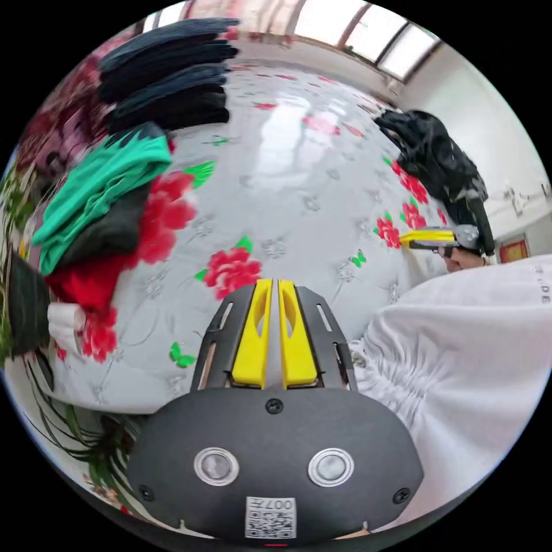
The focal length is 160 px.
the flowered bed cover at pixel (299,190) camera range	0.23m.
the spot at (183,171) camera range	0.20m.
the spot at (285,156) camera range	0.24m.
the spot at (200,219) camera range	0.19m.
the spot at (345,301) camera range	0.21m.
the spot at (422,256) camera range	0.26m.
